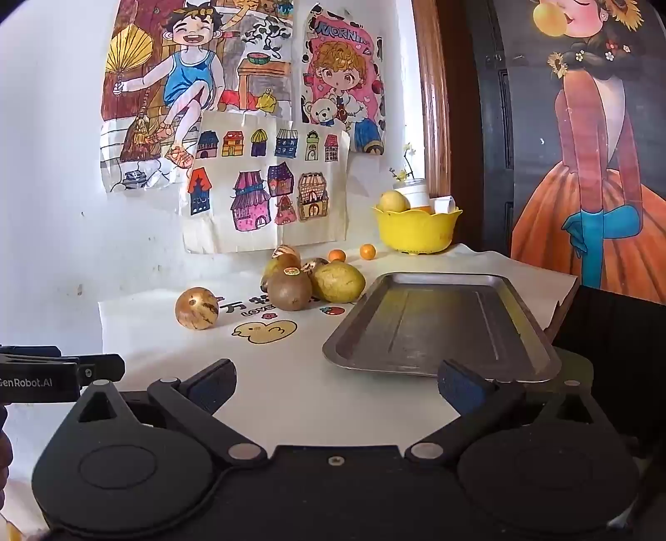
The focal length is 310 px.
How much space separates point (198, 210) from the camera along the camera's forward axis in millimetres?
494

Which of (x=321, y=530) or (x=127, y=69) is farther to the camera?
(x=127, y=69)

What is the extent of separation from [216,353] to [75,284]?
32.7 cm

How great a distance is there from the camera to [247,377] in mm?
250

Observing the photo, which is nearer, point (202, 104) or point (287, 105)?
point (202, 104)

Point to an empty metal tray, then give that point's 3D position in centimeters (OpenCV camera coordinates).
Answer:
(437, 325), at (11.2, 4.3, 33.1)

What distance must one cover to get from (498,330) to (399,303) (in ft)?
0.455

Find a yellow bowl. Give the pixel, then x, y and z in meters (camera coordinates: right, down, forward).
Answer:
(416, 229), at (0.168, -0.120, 0.629)

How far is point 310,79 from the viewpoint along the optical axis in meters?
0.563

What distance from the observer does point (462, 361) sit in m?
0.258

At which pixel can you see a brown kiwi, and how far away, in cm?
(289, 290), 37.5 cm

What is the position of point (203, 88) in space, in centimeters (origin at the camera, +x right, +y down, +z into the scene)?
(-23.5, -35.3, 43.2)

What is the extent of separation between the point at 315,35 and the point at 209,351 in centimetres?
68.1

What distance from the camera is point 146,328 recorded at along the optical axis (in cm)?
33.3

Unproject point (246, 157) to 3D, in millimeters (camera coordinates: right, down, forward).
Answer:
(-166, -238, 520)

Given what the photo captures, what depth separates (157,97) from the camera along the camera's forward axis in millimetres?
385

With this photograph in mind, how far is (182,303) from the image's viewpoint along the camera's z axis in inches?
12.53

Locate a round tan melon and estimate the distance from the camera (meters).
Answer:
(197, 308), 0.316 meters

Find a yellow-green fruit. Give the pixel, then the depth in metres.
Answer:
(338, 282), 0.391 metres

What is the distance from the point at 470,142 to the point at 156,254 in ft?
2.733

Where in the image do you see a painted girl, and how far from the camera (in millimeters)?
[591, 167], 591 millimeters

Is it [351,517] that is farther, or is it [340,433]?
[340,433]

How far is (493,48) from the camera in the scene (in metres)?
0.663
